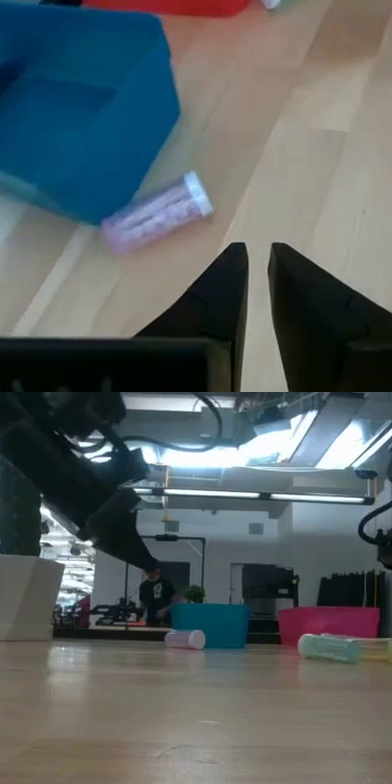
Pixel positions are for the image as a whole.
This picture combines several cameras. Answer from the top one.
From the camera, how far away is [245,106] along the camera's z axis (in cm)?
27.6

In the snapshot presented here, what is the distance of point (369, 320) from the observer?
0.064 m

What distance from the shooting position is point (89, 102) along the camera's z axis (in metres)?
0.317

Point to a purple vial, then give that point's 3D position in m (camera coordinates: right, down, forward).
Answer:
(156, 211), at (-0.022, 0.009, 0.223)

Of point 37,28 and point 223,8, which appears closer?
point 37,28

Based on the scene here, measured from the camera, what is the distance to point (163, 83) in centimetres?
24.9

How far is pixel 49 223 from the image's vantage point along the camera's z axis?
0.872 feet

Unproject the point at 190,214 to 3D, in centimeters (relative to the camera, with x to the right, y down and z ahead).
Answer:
(-0.3, 1.1, 22.3)

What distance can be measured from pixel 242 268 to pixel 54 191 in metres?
0.143

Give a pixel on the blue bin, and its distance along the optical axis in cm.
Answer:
[22, 110], 33.0 cm

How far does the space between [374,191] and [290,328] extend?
0.515 feet

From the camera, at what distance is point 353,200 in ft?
0.712

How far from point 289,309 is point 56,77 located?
31.6 centimetres

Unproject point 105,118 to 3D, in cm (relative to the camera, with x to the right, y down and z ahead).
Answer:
(-4.6, -4.0, 20.6)

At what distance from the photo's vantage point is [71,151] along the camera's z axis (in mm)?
293

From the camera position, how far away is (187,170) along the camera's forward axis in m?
0.259

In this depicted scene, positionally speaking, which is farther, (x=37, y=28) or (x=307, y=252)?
(x=37, y=28)

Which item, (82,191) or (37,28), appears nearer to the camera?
(82,191)

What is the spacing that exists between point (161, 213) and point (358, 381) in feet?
0.574
